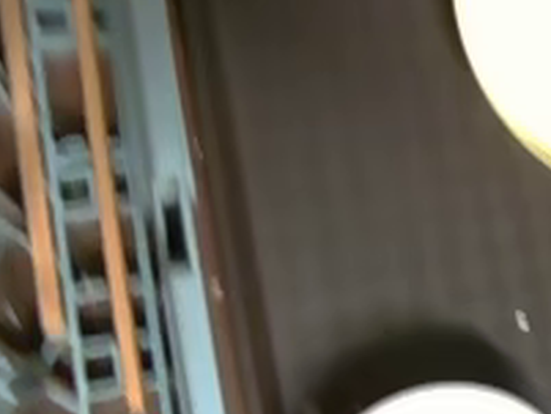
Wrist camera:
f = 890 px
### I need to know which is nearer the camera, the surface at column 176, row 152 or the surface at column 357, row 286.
the surface at column 176, row 152

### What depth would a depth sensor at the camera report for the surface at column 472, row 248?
38.3 centimetres

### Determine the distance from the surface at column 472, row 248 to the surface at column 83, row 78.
17.1 centimetres

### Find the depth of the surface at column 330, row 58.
38.8 centimetres

